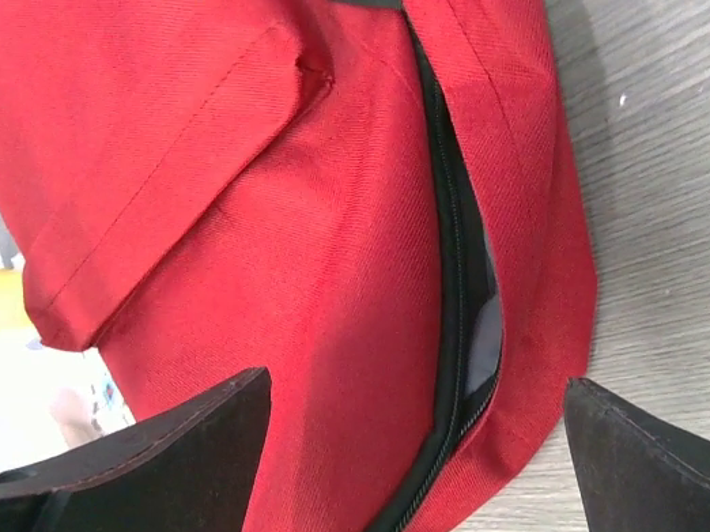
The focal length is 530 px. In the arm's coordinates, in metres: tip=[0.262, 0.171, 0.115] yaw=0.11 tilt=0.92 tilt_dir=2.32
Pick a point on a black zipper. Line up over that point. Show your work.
Black zipper: at (454, 417)
Where the gripper would land: (494, 356)
Gap right in the picture: about -0.007 m
Gap up in the picture: about -0.019 m
Picture right, in the arm's axes = (cos(yaw), sin(yaw)) = (cos(0.11), sin(0.11)) = (0.994, 0.110)
Picture up, in the arm's axes = (-sin(yaw), cos(yaw)) = (-0.110, 0.994)
Move = gap right * picture right + gap up * picture up = -0.007 * (0.994, 0.110) + (-0.019) * (-0.110, 0.994) = (-0.005, -0.020) m
Goal = tip + move = (0.262, 0.171) + (-0.005, -0.020) = (0.257, 0.151) m
Distance to move = sqrt((-0.005)^2 + (-0.020)^2) = 0.021 m
Lined up before the move (within 0.02 m)? 0.021 >= 0.02, so no
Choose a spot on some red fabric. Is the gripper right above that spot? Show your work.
Red fabric: at (210, 178)
Where the gripper would land: (494, 356)
Gap right in the picture: about -0.121 m
Gap up in the picture: about 0.063 m
Picture right, in the arm's axes = (cos(yaw), sin(yaw)) = (cos(0.11), sin(0.11)) = (0.994, 0.110)
Picture up, in the arm's axes = (-sin(yaw), cos(yaw)) = (-0.110, 0.994)
Move = gap right * picture right + gap up * picture up = -0.121 * (0.994, 0.110) + 0.063 * (-0.110, 0.994) = (-0.127, 0.049) m
Goal = tip + move = (0.262, 0.171) + (-0.127, 0.049) = (0.135, 0.220) m
Distance to move = sqrt((-0.127)^2 + 0.049^2) = 0.136 m
Lined up (within 0.02 m)? 0.136 >= 0.02, so no
